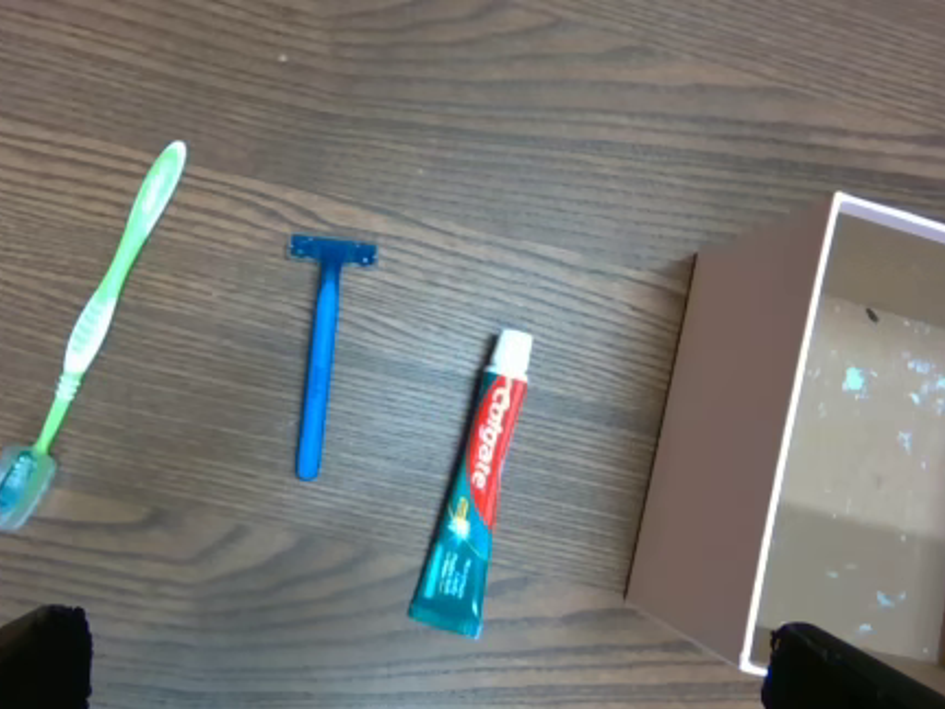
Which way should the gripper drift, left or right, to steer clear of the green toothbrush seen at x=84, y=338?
Right
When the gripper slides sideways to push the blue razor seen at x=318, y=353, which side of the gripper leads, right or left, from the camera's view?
Left
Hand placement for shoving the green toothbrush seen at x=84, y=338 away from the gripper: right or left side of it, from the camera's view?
Right
